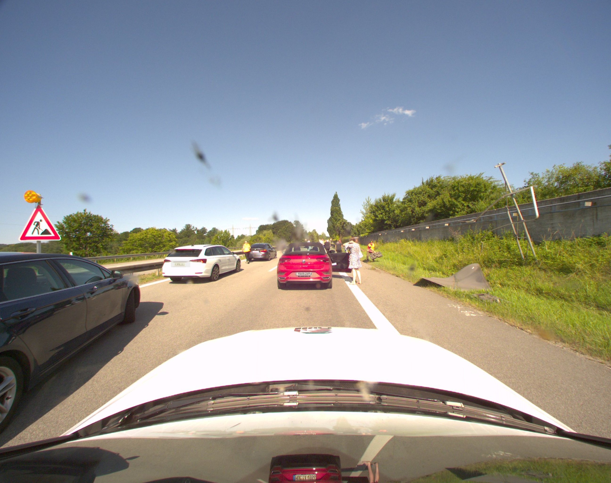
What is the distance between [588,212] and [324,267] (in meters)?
8.55

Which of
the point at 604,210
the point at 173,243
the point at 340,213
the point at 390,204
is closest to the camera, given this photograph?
the point at 604,210

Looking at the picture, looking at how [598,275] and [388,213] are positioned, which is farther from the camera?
[388,213]

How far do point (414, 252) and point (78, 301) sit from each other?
15.9m

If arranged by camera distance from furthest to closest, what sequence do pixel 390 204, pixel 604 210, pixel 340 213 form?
1. pixel 340 213
2. pixel 390 204
3. pixel 604 210

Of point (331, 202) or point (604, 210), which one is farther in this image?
point (331, 202)

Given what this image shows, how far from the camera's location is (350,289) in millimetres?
7195

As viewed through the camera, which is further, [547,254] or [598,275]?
[547,254]

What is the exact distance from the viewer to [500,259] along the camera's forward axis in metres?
8.85

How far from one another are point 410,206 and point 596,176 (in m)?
13.0

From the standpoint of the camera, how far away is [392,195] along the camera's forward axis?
96.5 ft

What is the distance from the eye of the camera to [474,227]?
12410mm

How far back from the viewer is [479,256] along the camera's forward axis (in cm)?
979

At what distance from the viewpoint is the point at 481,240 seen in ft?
36.1

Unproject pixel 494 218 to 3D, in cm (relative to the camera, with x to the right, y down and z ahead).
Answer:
(859, -97, 1063)

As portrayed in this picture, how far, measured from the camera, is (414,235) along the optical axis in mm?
19830

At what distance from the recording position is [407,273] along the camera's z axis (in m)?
9.43

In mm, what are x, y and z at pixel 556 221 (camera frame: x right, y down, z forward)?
(8825, -675, 8177)

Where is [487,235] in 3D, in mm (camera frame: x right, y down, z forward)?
(8545, -224, 10985)

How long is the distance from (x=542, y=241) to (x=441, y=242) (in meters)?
6.50

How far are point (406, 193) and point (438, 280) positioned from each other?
15843 mm

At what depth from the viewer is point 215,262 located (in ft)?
30.1

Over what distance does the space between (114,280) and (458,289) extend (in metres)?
7.91
